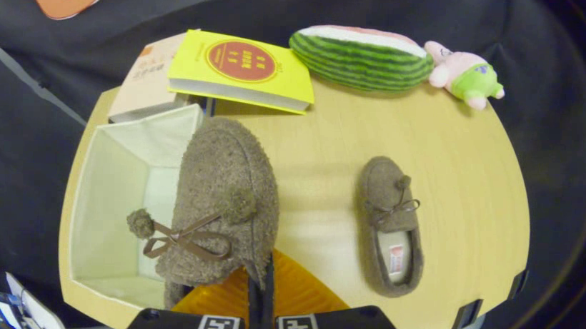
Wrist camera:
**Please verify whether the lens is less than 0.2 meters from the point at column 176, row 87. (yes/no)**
no

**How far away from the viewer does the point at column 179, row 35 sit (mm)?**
It's 433 millimeters away.

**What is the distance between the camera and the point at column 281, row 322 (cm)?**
Approximately 6.2 centimeters.

